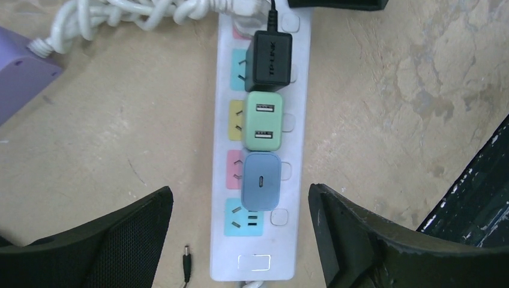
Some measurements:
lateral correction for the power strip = Right by 0.4 centimetres.
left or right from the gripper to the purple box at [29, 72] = Left.
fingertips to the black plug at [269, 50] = 8.9 centimetres.
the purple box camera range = 19.7 centimetres.
